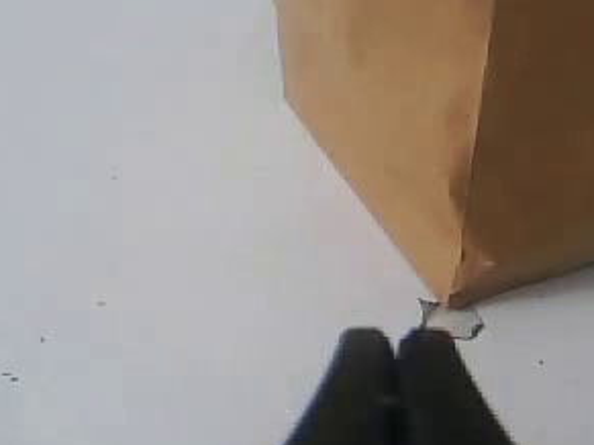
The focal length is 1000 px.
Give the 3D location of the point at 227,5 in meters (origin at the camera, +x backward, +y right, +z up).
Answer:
(-0.489, -0.034, 0.106)

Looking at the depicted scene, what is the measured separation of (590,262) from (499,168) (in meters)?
0.06

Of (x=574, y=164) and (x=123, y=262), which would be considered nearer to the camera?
(x=574, y=164)

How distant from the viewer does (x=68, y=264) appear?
1.167 feet

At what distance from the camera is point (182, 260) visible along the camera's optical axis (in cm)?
35.0

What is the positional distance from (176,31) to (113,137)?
3.38 inches

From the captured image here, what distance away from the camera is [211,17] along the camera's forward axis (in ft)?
1.58

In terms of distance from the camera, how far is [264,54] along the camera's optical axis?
450mm

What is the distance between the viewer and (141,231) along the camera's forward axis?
1.197 ft

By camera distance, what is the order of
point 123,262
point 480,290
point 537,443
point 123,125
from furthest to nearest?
point 123,125 → point 123,262 → point 480,290 → point 537,443

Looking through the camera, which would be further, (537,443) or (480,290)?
(480,290)

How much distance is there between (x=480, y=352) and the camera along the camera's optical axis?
0.30m

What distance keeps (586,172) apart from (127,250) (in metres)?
0.16

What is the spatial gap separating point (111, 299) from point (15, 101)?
5.51 inches

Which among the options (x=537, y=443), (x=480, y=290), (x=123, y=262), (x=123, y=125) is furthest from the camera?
(x=123, y=125)

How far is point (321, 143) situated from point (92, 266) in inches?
3.77

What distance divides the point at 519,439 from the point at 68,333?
14.5cm

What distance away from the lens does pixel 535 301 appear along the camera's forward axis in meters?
0.32

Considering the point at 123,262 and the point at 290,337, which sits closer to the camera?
the point at 290,337

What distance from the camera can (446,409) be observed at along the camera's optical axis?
0.316 ft

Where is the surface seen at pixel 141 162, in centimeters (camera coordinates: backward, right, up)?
(-39.6, -6.0, 2.4)

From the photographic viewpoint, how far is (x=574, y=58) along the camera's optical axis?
263mm

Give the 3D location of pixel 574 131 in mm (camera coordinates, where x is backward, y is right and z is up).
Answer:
(-280, 79, 26)
